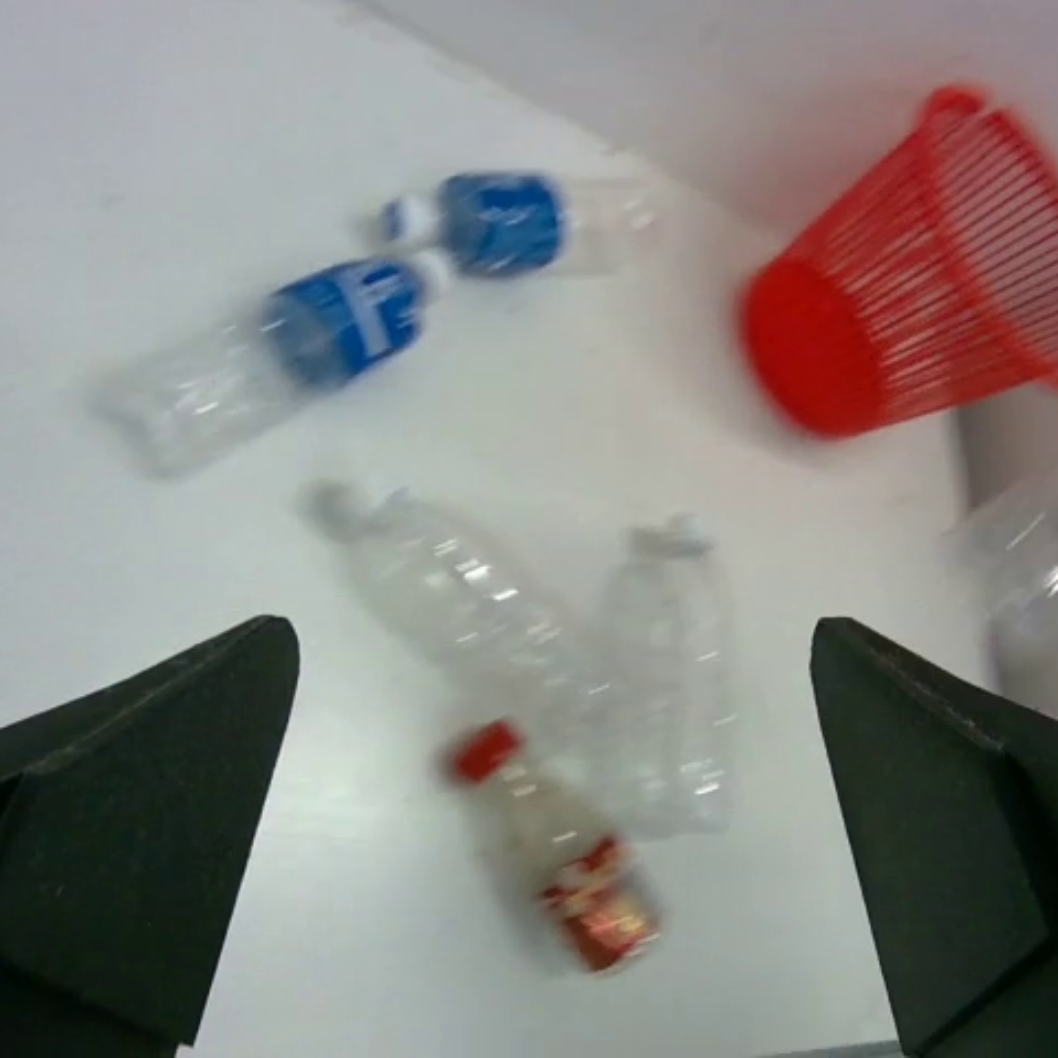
narrower than 20 millimetres, the red-capped bottle at (571, 854)? Answer: no
narrower than 30 millimetres, the blue-labelled bottle at (214, 391)? Answer: no
Whats the length of the red-capped bottle at (571, 854) Answer: around 145 millimetres
Report the depth value at the red-capped bottle at (571, 854). Answer: Roughly 461 millimetres.
Distance between the red-capped bottle at (571, 854) and the blue-labelled bottle at (214, 391) please Answer: 317 millimetres or so.
